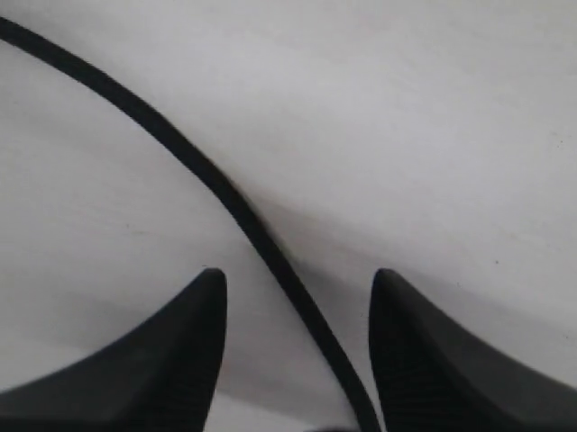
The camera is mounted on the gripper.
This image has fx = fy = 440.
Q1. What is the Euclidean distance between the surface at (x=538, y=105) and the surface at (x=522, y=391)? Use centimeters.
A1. 11.9 cm

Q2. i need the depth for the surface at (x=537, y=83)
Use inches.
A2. 6.0 in

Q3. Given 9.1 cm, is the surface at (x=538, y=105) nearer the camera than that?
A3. no

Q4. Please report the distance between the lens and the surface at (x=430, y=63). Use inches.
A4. 5.9 in

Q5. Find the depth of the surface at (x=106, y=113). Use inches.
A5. 5.9 in

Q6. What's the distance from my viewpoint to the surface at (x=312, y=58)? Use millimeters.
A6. 149 mm

